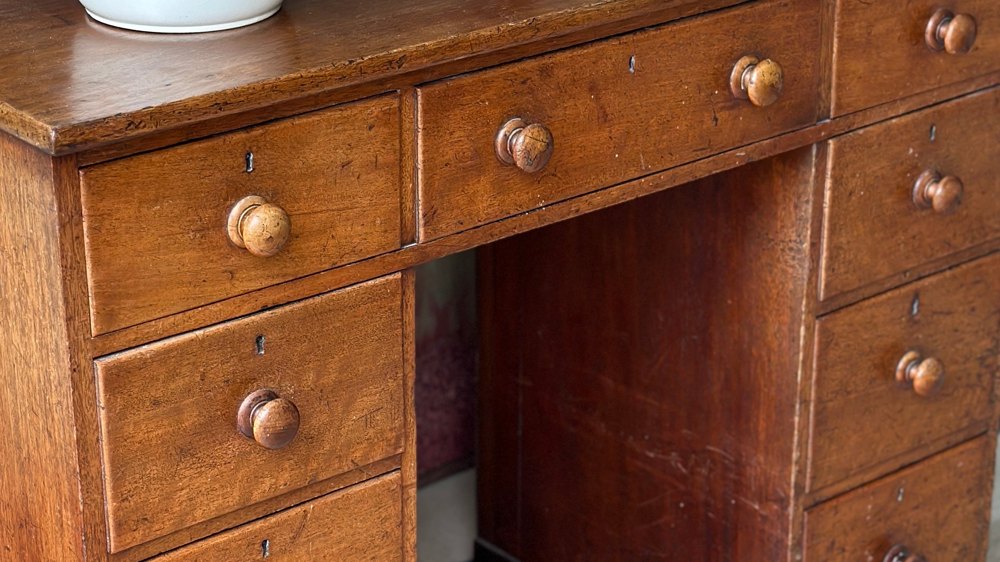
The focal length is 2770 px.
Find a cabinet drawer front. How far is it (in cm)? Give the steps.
Position in the image: (613, 110)
Opposite edges: (422, 173), (817, 43)
Span in the image = sqrt((817 - 422)**2 + (173 - 43)**2) = 416 px
Physical span ~ 34.4 cm
Depth = focal length * physical span / span in the image = 2770 * 34.4 / 416 = 229.1 cm
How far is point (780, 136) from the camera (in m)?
2.434
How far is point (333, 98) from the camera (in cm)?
211.2
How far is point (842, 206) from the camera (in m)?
2.528
